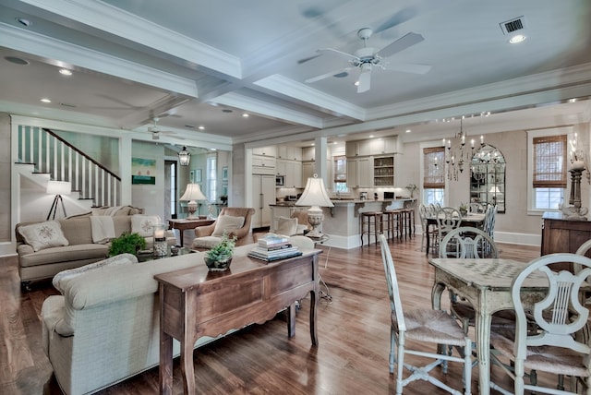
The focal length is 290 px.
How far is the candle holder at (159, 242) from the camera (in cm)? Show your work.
Endpoints: (159, 223), (160, 257)
Physical size: about 38.1 cm
Size in pixels = sqrt((160 - 159)^2 + (257 - 223)^2) = 34 px
Depth = focal length * physical size / size in pixels = 290 * 38.1 / 34 = 325.0 cm
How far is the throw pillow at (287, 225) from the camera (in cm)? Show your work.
Endpoints: (276, 224), (297, 227)
Physical size: about 29.2 cm
Size in pixels = sqrt((297 - 276)^2 + (227 - 224)^2) = 21 px
Depth = focal length * physical size / size in pixels = 290 * 29.2 / 21 = 403.2 cm
